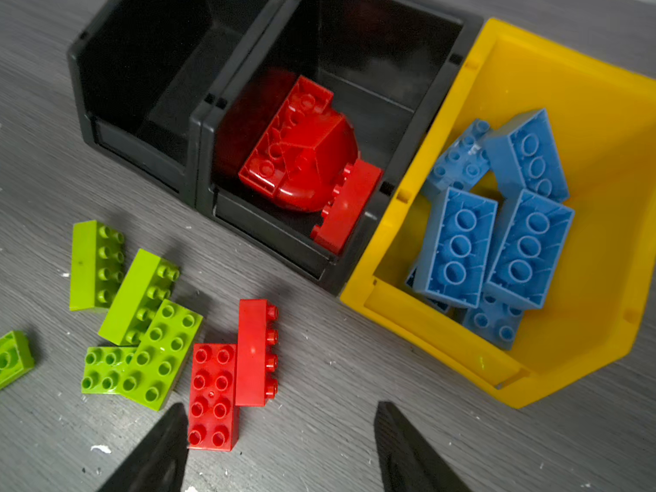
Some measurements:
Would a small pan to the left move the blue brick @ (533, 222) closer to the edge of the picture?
Yes

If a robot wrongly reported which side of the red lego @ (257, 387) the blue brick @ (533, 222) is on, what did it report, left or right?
Left

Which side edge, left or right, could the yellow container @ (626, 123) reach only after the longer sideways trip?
Left

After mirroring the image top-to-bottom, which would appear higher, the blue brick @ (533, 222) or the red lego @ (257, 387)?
The red lego

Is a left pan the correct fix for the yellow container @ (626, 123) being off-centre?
No

